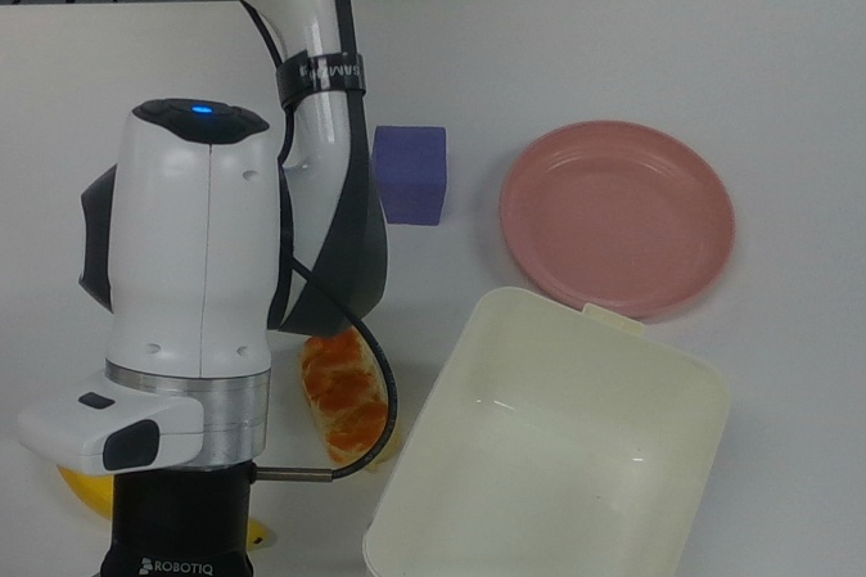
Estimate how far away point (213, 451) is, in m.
0.584
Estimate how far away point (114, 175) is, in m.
0.636
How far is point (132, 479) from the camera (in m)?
0.599
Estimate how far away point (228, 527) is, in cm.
61.1
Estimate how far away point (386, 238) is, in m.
0.676
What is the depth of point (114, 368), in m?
0.588
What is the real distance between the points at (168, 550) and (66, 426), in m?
0.092
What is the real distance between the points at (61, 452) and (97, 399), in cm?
3.6
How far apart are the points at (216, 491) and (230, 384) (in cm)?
6.0
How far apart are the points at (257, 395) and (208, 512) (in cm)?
6.7
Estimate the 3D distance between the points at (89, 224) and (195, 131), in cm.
10.2
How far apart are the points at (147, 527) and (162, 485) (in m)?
0.026
